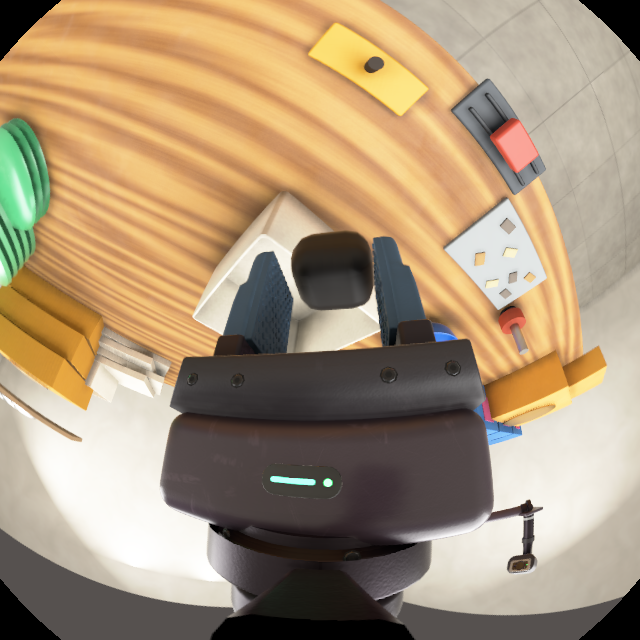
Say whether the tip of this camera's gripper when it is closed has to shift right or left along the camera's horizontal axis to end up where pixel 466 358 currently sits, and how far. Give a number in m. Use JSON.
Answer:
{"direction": "right", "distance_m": 0.036}

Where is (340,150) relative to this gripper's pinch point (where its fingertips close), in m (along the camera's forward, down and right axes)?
(0.112, -0.171, 0.019)

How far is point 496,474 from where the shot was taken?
1.492 m

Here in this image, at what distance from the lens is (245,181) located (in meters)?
0.277

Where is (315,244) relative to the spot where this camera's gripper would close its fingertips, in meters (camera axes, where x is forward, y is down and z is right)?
(0.002, -0.015, -0.007)

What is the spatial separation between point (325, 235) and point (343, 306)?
0.044 m

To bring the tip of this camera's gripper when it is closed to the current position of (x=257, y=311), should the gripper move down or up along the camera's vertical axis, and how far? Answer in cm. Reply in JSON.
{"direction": "down", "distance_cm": 2.2}

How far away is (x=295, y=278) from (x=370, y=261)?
43 millimetres

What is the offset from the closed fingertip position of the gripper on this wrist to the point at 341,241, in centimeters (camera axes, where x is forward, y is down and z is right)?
(-0.1, -1.6, 0.7)

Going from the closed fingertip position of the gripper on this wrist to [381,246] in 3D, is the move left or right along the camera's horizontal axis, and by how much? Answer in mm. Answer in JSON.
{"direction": "right", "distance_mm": 23}

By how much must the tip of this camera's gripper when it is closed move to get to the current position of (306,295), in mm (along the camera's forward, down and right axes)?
(16, 11, -12)

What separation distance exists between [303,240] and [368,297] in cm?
5.1

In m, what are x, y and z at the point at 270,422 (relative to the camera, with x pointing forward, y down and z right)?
(0.061, 0.027, -0.013)

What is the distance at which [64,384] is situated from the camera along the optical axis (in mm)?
407

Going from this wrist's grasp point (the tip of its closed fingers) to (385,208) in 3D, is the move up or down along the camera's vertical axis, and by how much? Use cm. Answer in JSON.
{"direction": "up", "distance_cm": 12.2}

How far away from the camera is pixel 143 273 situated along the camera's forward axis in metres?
0.417

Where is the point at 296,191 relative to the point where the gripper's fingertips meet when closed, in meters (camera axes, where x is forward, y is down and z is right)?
(0.159, -0.139, -0.035)

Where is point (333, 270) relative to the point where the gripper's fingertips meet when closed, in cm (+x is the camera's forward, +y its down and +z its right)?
(-0.1, 0.0, 0.3)

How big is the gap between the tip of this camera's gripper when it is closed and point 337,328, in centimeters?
27.1

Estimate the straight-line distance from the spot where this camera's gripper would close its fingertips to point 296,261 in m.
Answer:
0.018
